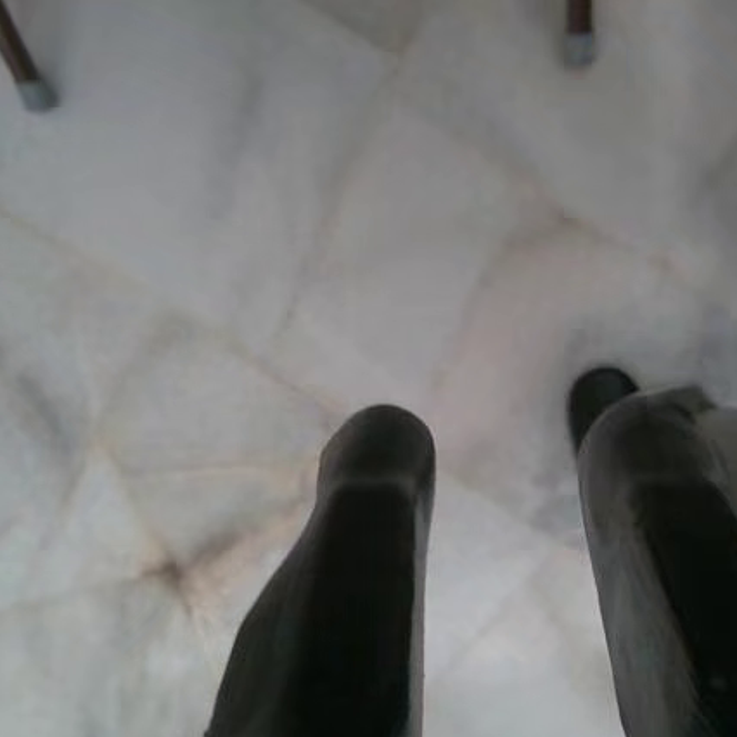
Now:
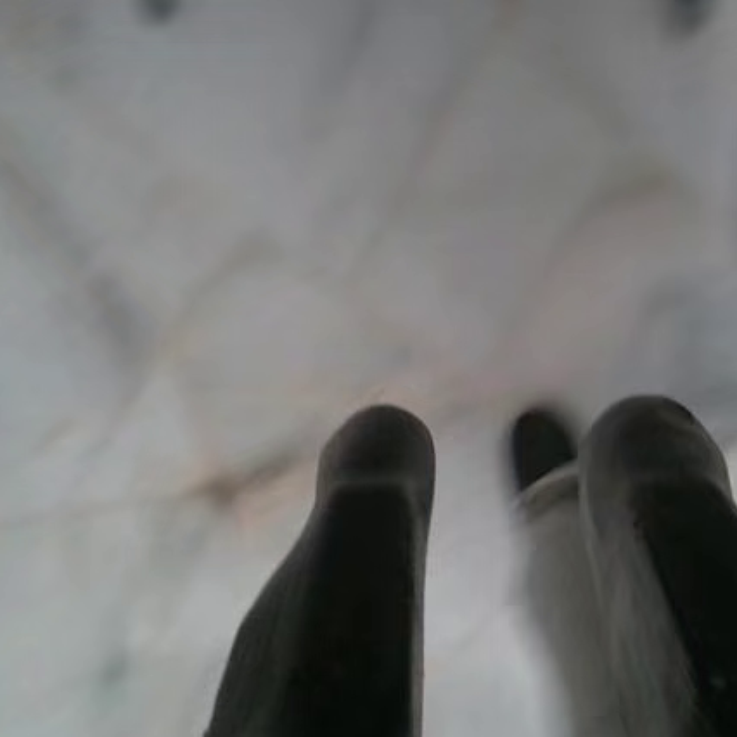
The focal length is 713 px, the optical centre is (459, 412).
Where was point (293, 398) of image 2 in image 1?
[229, 473]
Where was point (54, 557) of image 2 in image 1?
[15, 653]
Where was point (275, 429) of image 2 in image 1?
[216, 506]
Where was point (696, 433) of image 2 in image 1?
on the gripper
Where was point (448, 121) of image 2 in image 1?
[348, 185]
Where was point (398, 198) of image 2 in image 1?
[308, 265]
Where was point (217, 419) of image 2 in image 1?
[157, 502]
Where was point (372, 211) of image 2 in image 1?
[284, 282]
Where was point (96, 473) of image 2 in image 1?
[45, 566]
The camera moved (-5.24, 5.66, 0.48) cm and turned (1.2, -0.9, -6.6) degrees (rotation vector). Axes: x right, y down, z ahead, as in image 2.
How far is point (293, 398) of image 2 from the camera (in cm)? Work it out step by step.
Match in image 1: (229, 473)
Lens distortion: small
With the camera's turn undone = (229, 473) rotated by (-1.2, 0.9, 6.6) degrees = (235, 462)
Parallax in y = 462 - 398 = 64 px
Pixels from centre = 462 - 412 = 50 px
Depth = (focal length * move down - pixels from centre * move ahead) / parallax = (713 * 5.66 - 50 * 0.48) / 64 = (4035.58 - 24) / 64 = 4011.58 / 64 = 62.7 cm
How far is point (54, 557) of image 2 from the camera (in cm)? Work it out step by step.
Match in image 1: (15, 653)
Lens distortion: small
With the camera's turn undone = (15, 653) rotated by (-1.2, 0.9, 6.6) degrees = (2, 615)
Parallax in y = 615 - 557 = 58 px
Pixels from centre = 615 - 412 = 203 px
Depth = (focal length * move down - pixels from centre * move ahead) / parallax = (713 * 5.66 - 203 * 0.48) / 58 = (4035.58 - 97.44) / 58 = 3938.14 / 58 = 67.9 cm
